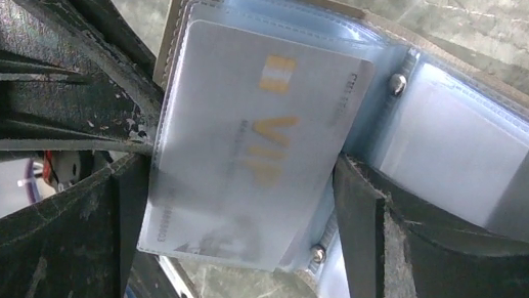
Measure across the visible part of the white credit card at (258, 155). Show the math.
Physical span: about 5.3 cm
Edges: (159, 131), (330, 173)
Span in pixels = sqrt((330 - 159)^2 + (173 - 131)^2) = 176 px
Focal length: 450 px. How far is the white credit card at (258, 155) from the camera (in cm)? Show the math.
Depth = focal length * physical span / span in pixels = 450 * 5.3 / 176 = 13.6 cm
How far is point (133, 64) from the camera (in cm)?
13.4
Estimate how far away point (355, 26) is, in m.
0.128
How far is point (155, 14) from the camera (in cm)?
24.8
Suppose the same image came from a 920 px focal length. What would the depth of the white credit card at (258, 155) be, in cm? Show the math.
Depth = focal length * physical span / span in pixels = 920 * 5.3 / 176 = 27.7 cm
